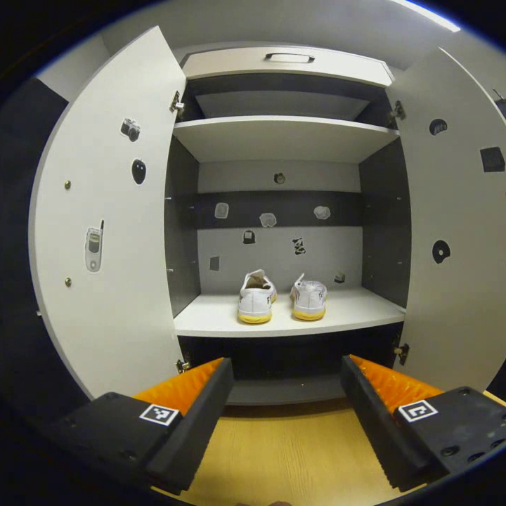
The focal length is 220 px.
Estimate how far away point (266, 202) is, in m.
0.632
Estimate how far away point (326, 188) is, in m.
0.639
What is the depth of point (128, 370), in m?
0.195
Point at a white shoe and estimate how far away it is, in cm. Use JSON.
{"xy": [257, 290], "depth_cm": 40.6}
